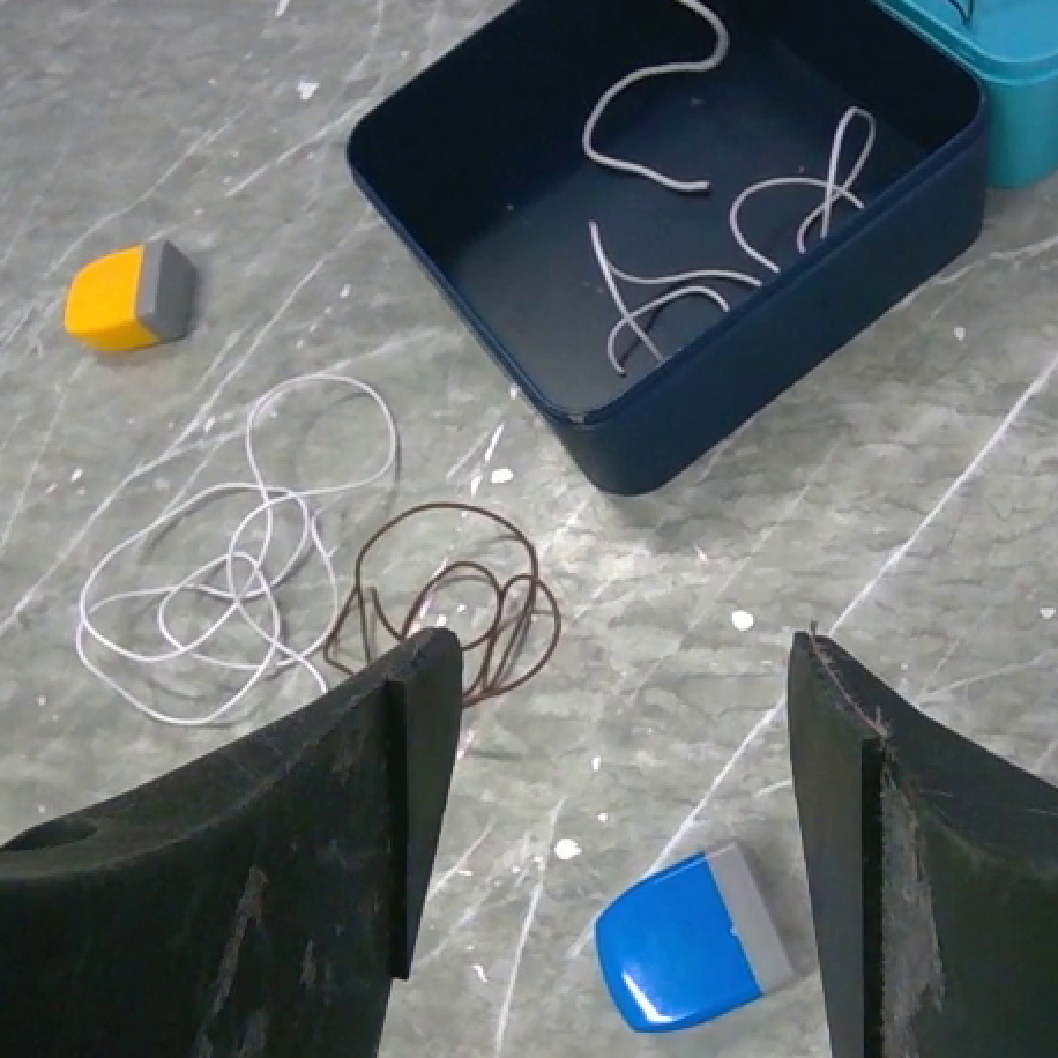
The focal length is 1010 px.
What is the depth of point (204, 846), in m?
0.072
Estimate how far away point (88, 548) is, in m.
0.424
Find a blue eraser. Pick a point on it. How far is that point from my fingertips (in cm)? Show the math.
Where the fingertips would meet: pixel (621, 662), depth ≈ 14.9 cm
Blue eraser: pixel (696, 969), depth ≈ 28.3 cm
Forward = object depth − fingertip depth = 28.3 − 14.9 = 13.4 cm
Right of the fingertips ≈ 1.6 cm
Down from the fingertips ≈ 10.4 cm
Total distance = √(forward² + right² + down²) = √(13.4² + 1.6² + 10.4²) = 17.0 cm
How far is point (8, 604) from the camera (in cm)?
42.3
